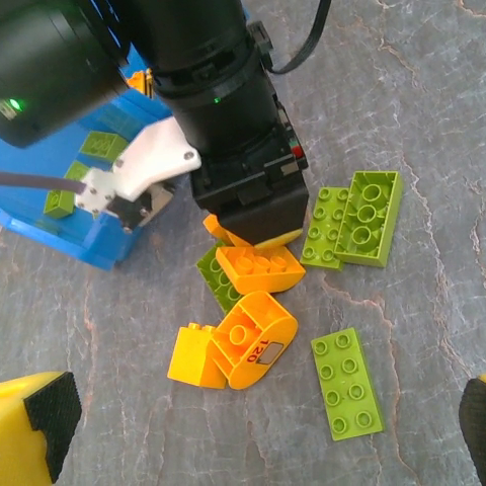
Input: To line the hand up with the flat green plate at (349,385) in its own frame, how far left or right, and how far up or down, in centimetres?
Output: Right: 5.0 cm, down: 11.6 cm
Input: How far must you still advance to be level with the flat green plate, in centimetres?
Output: 11.7 cm
